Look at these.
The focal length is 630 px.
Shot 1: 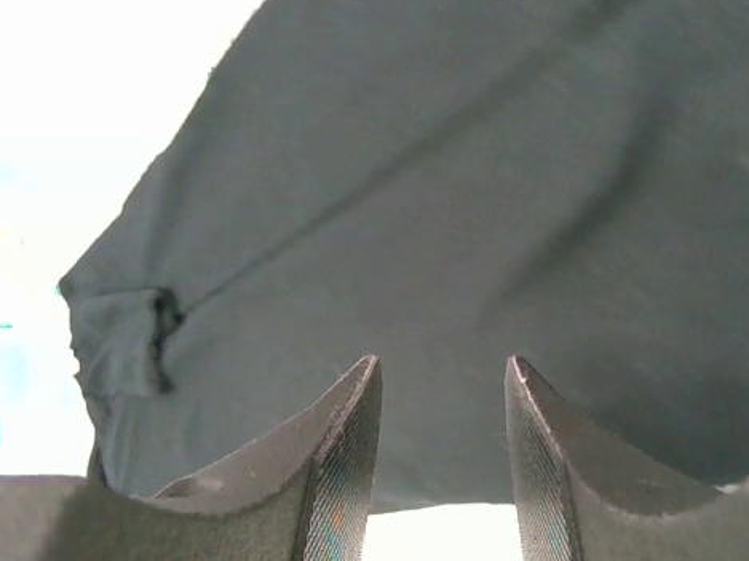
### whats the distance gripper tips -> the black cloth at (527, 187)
7.5 centimeters

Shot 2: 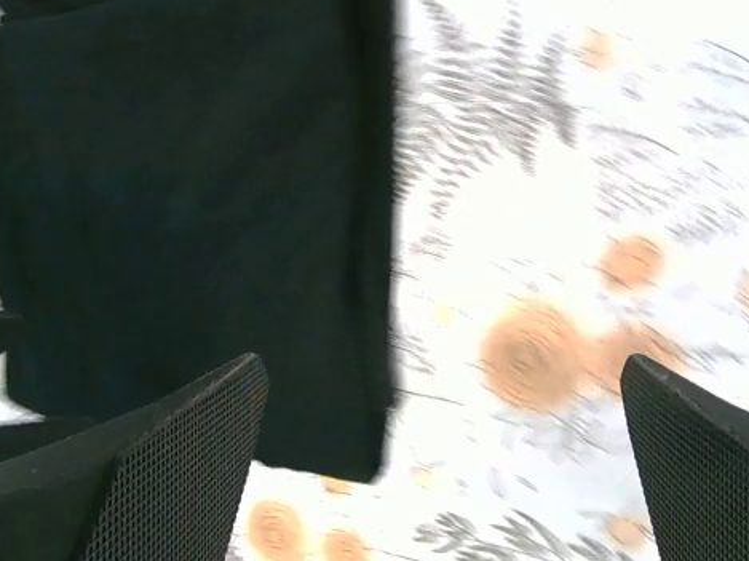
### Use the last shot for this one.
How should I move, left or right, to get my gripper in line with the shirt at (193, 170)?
Left

